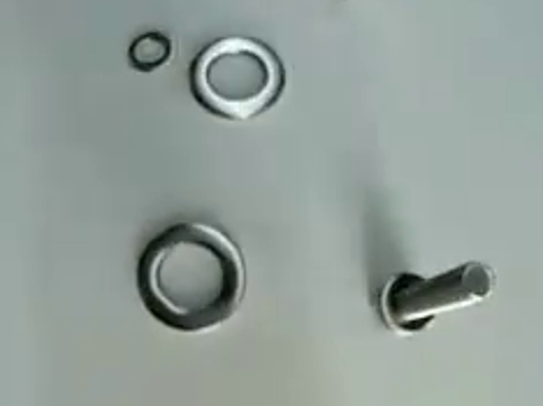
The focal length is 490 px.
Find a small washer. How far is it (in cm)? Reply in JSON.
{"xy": [230, 47], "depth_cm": 18.2}
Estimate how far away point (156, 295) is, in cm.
15.8
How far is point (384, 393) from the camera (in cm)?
15.4
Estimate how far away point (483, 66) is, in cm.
18.9
